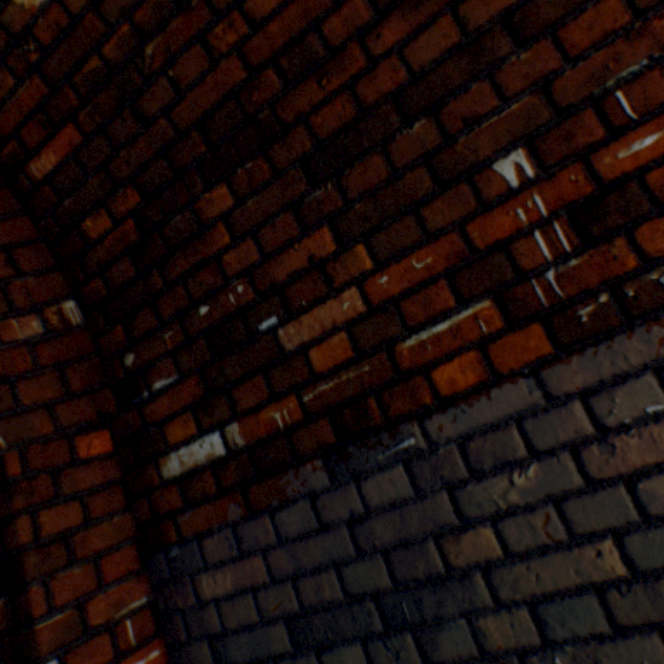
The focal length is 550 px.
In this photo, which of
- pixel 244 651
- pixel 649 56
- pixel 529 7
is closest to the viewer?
pixel 649 56

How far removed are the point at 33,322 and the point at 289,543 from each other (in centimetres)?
109

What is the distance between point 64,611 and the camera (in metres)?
1.69

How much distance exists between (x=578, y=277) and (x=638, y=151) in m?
0.29

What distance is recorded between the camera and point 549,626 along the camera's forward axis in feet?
4.27

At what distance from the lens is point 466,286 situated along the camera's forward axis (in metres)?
1.32

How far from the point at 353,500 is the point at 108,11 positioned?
5.15 ft

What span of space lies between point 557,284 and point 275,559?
110cm

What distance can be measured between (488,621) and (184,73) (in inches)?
64.7

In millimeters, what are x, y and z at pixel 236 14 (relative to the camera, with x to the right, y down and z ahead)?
(-266, -883, 1434)

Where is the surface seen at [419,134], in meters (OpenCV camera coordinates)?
(0.22, -0.50, 1.32)

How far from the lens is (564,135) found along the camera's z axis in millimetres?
1161

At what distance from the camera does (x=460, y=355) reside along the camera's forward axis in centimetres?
135

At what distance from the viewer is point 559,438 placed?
125 centimetres

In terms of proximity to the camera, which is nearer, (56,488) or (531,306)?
(531,306)

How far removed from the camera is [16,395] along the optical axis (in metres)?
1.76

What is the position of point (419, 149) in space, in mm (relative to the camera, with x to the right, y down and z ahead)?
(221, -461, 1327)

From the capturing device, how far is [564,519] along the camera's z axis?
4.14 ft

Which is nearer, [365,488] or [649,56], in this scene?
[649,56]

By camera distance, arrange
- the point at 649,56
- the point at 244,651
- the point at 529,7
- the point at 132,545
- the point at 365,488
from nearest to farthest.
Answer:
the point at 649,56, the point at 529,7, the point at 365,488, the point at 244,651, the point at 132,545

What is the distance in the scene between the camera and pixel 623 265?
114 centimetres

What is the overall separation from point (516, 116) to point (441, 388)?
26.4 inches

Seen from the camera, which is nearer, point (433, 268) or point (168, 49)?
point (433, 268)
